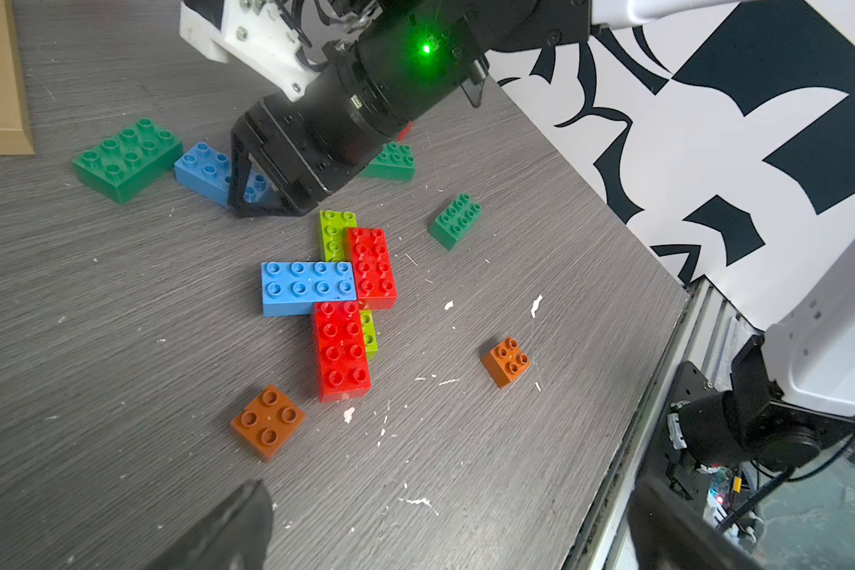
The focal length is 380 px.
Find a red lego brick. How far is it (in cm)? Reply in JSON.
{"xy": [368, 247], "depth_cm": 31.2}
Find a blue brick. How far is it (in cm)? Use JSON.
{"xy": [297, 285], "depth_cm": 26.8}
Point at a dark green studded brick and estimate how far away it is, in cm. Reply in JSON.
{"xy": [453, 222], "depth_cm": 40.4}
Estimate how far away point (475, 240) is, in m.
0.436
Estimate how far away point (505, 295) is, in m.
0.412
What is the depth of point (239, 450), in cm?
23.9
